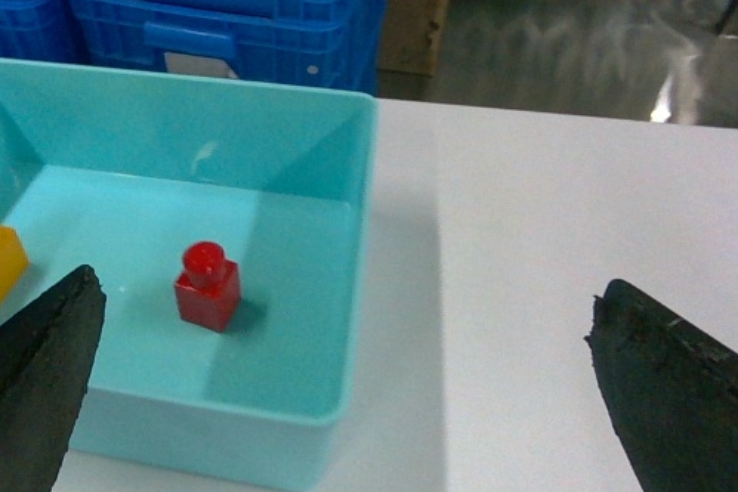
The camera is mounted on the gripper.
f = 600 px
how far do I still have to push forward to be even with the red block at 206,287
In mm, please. 198 millimeters.
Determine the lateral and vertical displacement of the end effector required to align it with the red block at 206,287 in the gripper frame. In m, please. 0.059 meters to the left, 0.173 meters down.
